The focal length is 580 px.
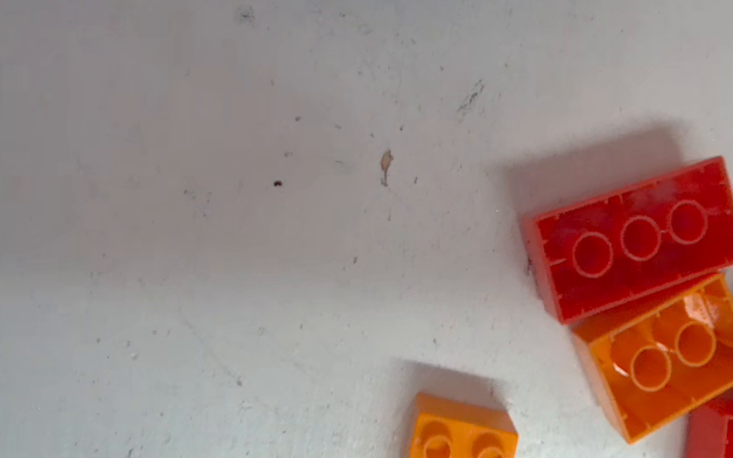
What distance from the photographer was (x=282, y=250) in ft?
0.642

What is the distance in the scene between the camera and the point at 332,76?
192 mm

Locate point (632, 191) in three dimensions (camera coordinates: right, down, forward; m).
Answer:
(0.083, -0.011, 0.167)

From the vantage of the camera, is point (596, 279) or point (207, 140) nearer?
point (596, 279)

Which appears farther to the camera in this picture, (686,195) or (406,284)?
(406,284)

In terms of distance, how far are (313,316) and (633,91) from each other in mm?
129

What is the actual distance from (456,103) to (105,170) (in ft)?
0.366

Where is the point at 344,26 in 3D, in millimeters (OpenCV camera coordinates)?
(-6, -62, 191)

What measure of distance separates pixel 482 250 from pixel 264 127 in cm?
8.0

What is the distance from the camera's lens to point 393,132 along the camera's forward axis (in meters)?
0.191

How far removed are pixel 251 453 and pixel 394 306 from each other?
0.062m

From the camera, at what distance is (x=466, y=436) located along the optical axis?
6.88 inches

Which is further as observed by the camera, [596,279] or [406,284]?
[406,284]

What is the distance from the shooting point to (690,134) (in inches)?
7.26

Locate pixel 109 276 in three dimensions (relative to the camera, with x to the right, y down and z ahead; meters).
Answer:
(-0.077, 0.013, 0.200)

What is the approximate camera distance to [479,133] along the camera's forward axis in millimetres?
190

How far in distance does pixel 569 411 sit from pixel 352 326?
0.078m

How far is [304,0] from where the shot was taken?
0.192 metres

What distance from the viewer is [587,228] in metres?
0.169

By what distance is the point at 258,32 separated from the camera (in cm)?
19.3

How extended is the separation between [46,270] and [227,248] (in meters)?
0.053
